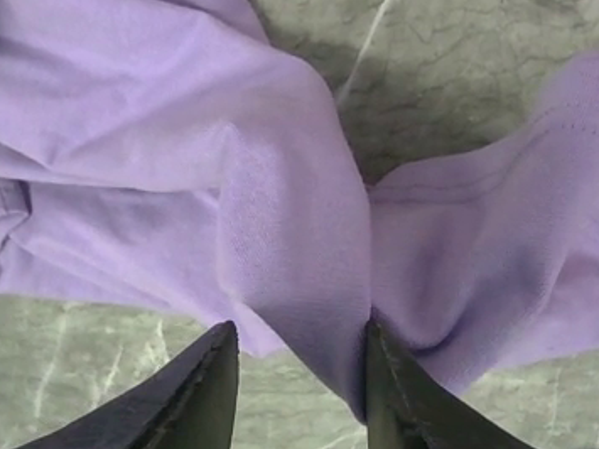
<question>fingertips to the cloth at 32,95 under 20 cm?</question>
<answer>Yep</answer>
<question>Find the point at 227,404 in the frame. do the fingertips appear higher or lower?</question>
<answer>Higher</answer>
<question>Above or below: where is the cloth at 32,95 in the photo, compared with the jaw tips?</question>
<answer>Above</answer>
